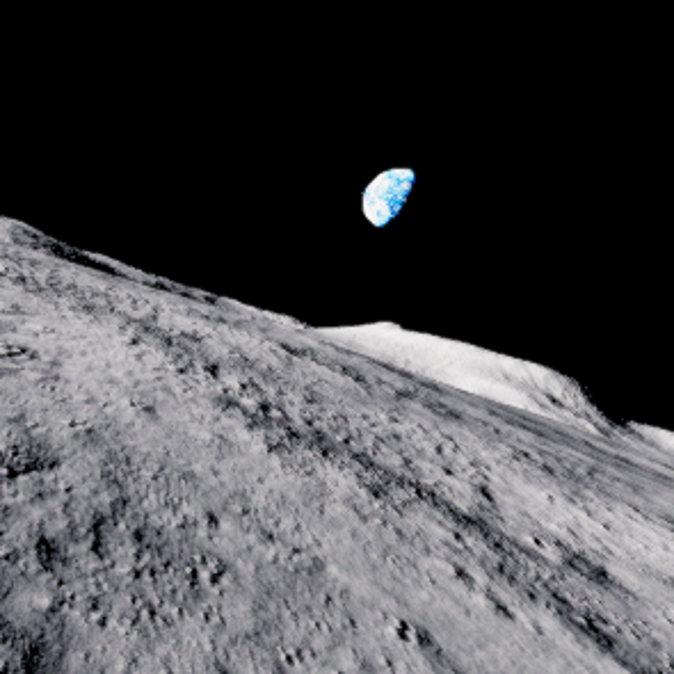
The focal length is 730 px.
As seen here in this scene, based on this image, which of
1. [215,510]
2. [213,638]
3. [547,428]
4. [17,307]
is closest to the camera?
[213,638]

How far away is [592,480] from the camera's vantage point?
45304 mm

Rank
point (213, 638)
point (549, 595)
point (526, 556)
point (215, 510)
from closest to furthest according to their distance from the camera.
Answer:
point (213, 638) < point (215, 510) < point (549, 595) < point (526, 556)

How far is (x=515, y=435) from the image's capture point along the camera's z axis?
57.9 m

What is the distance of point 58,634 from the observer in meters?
10.5

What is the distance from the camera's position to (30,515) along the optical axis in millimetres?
13602

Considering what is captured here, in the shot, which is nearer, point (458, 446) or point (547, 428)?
point (458, 446)

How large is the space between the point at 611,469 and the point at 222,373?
114 ft

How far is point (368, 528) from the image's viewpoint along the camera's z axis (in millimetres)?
20607

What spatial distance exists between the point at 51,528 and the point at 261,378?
2609cm

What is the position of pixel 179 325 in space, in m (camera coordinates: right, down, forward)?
(-11.38, -0.69, 50.86)

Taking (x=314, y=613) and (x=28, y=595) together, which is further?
(x=314, y=613)

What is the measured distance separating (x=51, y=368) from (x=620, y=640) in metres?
18.9

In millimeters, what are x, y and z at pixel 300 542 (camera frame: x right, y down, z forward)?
(-977, 5006, 17712)

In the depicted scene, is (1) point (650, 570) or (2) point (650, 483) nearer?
(1) point (650, 570)

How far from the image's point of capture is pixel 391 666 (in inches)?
539

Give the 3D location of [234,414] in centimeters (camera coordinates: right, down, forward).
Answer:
(-411, 309, 2812)

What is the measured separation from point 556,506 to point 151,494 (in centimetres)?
2108

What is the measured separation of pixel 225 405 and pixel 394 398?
2478 centimetres

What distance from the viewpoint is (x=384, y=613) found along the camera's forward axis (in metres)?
15.7

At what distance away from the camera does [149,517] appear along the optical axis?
51.5 feet

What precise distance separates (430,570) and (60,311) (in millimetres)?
27157

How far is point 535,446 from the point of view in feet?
179
